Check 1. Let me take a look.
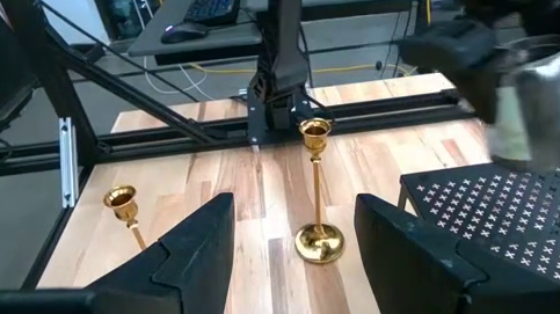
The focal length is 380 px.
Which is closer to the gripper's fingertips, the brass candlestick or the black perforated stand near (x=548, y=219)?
black perforated stand
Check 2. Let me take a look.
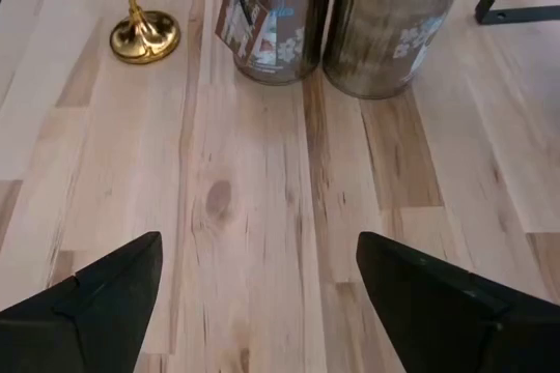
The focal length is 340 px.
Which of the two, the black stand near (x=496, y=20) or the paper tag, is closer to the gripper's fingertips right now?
paper tag
